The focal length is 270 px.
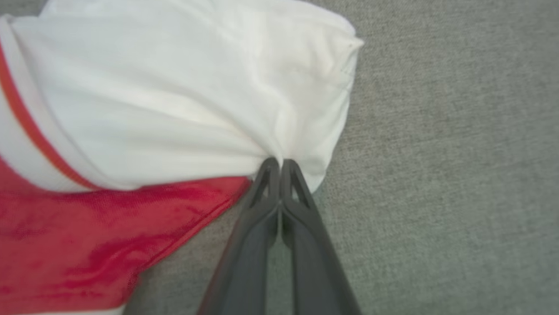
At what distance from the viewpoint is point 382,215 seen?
0.101 meters

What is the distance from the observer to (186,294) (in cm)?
9.6

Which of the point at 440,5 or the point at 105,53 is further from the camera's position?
the point at 440,5

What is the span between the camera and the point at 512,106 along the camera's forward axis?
111 millimetres

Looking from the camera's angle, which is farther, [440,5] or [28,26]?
[440,5]

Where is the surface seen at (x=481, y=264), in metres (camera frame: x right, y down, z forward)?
(0.074, 0.039, 0.103)

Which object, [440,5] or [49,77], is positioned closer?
[49,77]

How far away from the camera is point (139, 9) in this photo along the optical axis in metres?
0.094

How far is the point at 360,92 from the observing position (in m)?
0.104

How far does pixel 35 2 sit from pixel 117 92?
0.177 ft

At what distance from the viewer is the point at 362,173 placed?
0.101 metres

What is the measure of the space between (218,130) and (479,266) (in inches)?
4.24

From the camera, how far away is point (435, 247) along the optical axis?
102mm

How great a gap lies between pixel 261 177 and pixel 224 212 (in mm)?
23

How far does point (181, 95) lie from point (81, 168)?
41mm

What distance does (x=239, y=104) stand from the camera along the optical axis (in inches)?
3.81

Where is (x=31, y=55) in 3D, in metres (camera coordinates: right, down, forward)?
(-0.088, -0.036, 0.088)

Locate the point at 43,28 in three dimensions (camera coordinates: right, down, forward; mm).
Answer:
(-85, -46, 89)

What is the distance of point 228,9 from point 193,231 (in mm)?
82

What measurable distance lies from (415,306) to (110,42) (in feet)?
0.471

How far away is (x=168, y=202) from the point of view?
9.5 centimetres
